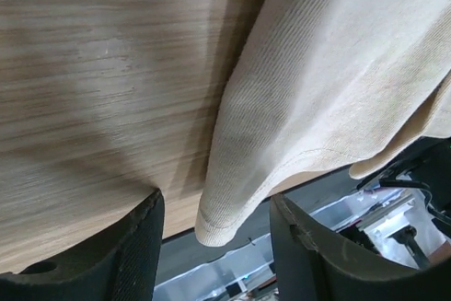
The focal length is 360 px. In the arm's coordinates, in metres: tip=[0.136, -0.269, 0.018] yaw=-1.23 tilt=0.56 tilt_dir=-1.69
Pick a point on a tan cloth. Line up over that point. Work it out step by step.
Tan cloth: at (386, 28)
Going straight down, the gripper lands at: (218, 194)
Gap right in the picture ~ 0.062 m
Gap up in the picture ~ 0.059 m
Picture right, in the arm's axes = (cos(yaw), sin(yaw)) = (cos(-1.23), sin(-1.23)) = (0.334, -0.942)
Picture up, in the arm's axes = (-sin(yaw), cos(yaw)) = (0.942, 0.334)
Move = gap right * picture right + gap up * picture up = 0.062 * (0.334, -0.942) + 0.059 * (0.942, 0.334) = (0.076, -0.039) m
New position = tip + move = (0.136, -0.269) + (0.076, -0.039) = (0.212, -0.308) m
Distance to move = sqrt(0.076**2 + (-0.039)**2) = 0.085 m
Lined up to begin with (within 0.02 m)? 0.085 >= 0.02, so no
